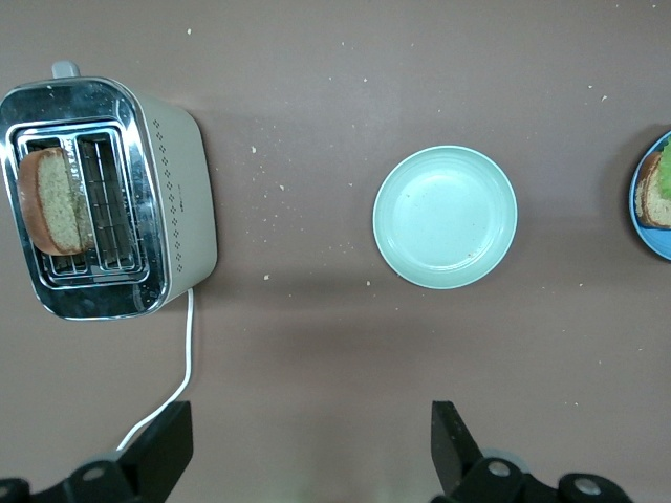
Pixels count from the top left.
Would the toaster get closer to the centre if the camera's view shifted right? no
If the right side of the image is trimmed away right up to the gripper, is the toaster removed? no
